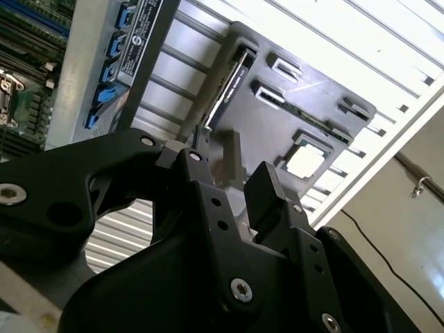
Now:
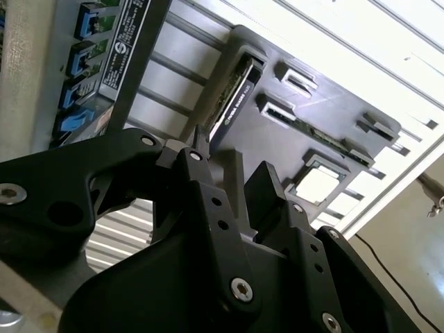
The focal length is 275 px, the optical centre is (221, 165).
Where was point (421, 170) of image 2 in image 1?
[396, 149]
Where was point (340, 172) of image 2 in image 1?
[325, 150]
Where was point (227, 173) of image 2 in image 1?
[227, 151]
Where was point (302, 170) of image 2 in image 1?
[291, 148]
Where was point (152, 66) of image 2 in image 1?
[163, 57]
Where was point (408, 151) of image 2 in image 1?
[385, 132]
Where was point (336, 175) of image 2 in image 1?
[322, 153]
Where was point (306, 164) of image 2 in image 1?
[295, 142]
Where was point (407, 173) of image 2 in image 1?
[384, 152]
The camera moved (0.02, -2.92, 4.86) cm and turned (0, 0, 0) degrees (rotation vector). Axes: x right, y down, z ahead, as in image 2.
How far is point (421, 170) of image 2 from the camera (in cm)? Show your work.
Same point in image 1: (396, 149)
Lens distortion: small
Without the rotation = (396, 149) rotated by (0, 0, 0) degrees = (396, 149)
Shift in x = 396 − 421 = -25 px
Pixels from centre = 396 − 221 = 175 px
Depth = (focal length × move right − pixels from centre × move ahead) / shift = (275 × 0.02 − 175 × 4.86) / (-25) = (5.5 − 850.5) / (-25) = -845 / (-25) = 33.8 cm
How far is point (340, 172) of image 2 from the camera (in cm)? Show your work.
Same point in image 1: (325, 150)
Lens distortion: small
Without the rotation = (325, 150) rotated by (0, 0, 0) degrees = (325, 150)
Shift in y = 150 − 172 = -22 px
Pixels from centre = 150 − 165 = -15 px
Depth = (focal length × move down − pixels from centre × move ahead) / shift = (275 × (-2.92) − (-15) × 4.86) / (-22) = (-803 − (-72.9)) / (-22) = -730.1 / (-22) = 33.2 cm
